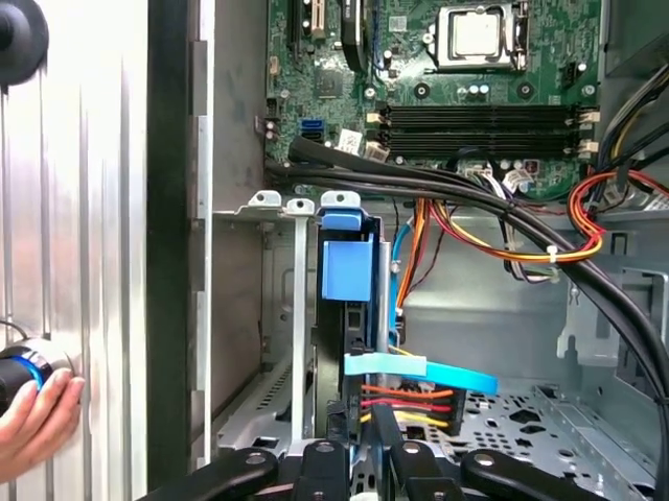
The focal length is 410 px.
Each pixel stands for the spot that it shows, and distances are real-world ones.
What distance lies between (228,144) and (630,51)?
27.6 centimetres

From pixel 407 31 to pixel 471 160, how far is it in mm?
111

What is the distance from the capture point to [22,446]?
1.110ft

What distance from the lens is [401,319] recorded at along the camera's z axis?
0.31 meters

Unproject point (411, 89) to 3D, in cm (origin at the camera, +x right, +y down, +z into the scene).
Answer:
(5.8, -12.6, 31.2)

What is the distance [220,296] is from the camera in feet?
0.83

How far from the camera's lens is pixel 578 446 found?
23.9 centimetres

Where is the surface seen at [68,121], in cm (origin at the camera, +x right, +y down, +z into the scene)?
(-23.9, -12.0, 36.7)

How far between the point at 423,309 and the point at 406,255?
0.153 feet

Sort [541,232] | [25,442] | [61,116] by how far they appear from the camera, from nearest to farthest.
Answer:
[541,232] → [25,442] → [61,116]

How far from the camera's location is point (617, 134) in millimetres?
287

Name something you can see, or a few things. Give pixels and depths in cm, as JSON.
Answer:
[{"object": "disk", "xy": [347, 269], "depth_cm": 18.2}]

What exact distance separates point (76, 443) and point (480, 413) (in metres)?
0.36

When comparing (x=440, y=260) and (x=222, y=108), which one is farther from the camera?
(x=440, y=260)

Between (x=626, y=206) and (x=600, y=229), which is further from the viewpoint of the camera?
(x=626, y=206)

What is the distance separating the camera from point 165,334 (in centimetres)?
17.7

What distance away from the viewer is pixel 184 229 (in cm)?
17.4

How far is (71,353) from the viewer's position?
0.38 m
